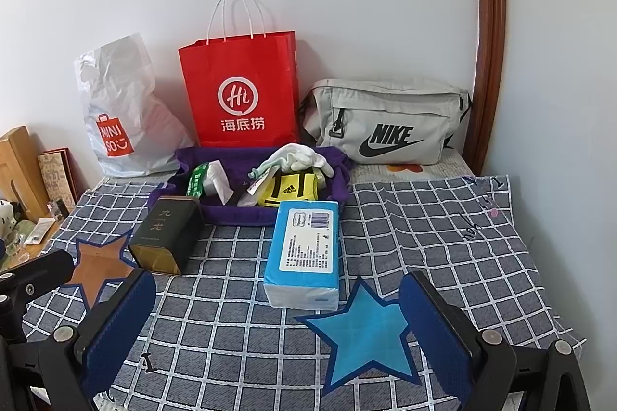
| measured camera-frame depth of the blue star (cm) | 31.5 |
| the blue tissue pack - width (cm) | 8.7 |
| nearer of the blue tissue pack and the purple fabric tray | blue tissue pack |
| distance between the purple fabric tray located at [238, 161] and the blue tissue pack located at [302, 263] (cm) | 35.9 |
